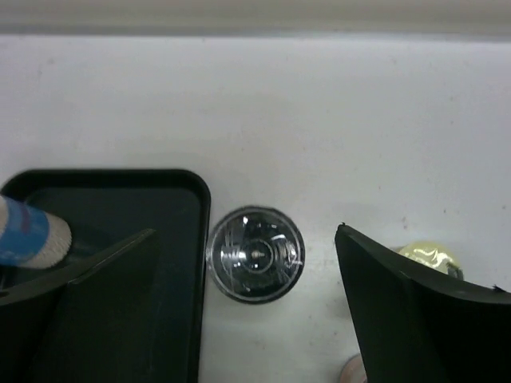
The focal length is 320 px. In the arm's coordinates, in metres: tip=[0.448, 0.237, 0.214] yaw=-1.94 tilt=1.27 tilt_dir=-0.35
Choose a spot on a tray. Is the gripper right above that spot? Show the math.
Tray: at (107, 205)
Spot straight below the gripper: (256, 256)
Error right in the picture ≈ -0.181 m
Error up in the picture ≈ 0.089 m
Picture right, in the arm's axes = (cos(yaw), sin(yaw)) = (cos(-1.94), sin(-1.94)) = (-0.361, -0.933)
Picture up, in the arm's axes = (-sin(yaw), cos(yaw)) = (0.933, -0.361)
Move = error right · picture right + error up · picture up = -0.181 · (-0.361, -0.933) + 0.089 · (0.933, -0.361) = (0.148, 0.137) m
Goal = tip + move = (0.448, 0.237) + (0.148, 0.137) = (0.596, 0.374) m
Length of the move = √(0.148² + 0.137²) = 0.202 m
Lined up (within 0.02 m)? 0.202 ≥ 0.02, so no
